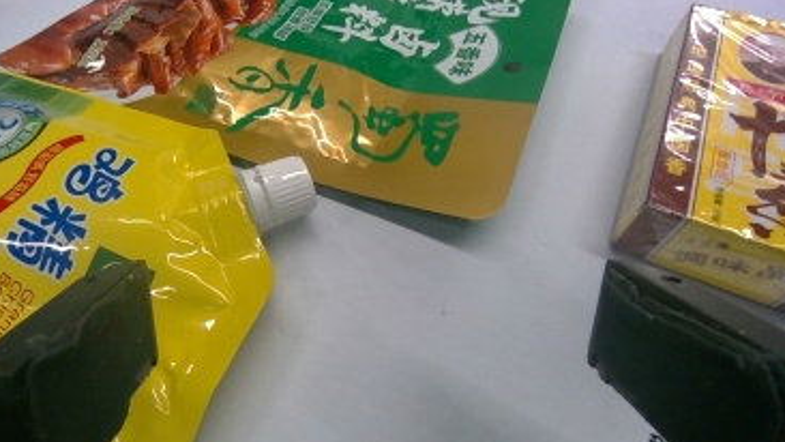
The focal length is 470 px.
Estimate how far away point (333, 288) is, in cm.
15.2
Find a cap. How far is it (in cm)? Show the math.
Position in the image: (277, 181)
Edge pixels: (249, 201), (309, 179)
Size in pixels = √((309 − 249)² + (201 − 179)²) = 64 px
True size ≈ 2.1 cm
Distance from the camera = focal length × true size ÷ size in pixels = 470 × 2.1 ÷ 64 = 15.4 cm
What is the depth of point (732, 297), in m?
0.145
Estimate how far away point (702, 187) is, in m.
0.139
